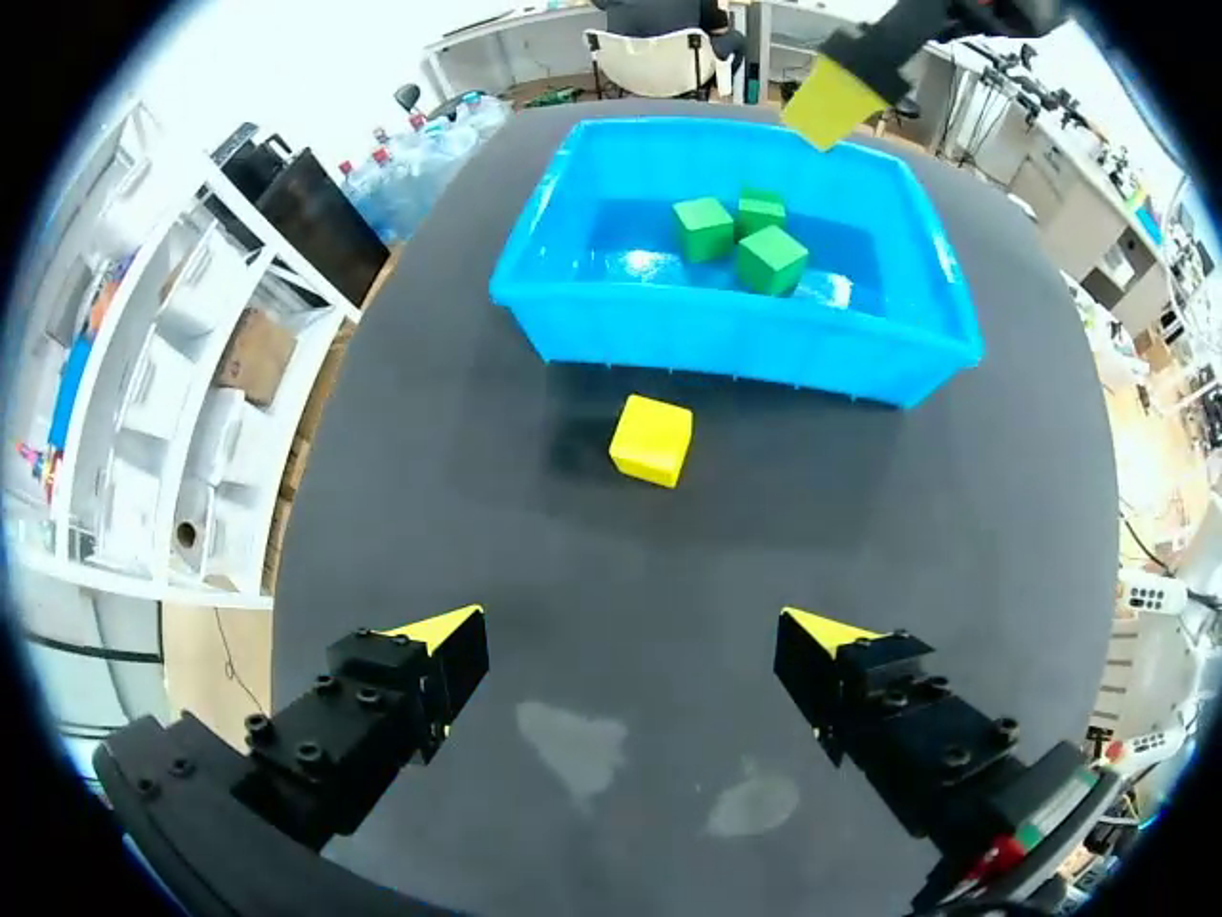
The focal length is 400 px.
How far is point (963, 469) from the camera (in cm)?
18.3
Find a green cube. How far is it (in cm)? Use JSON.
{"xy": [770, 262], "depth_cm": 19.1}
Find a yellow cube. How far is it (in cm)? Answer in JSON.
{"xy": [652, 438], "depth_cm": 17.7}
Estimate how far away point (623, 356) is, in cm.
21.0
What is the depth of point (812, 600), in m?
0.178
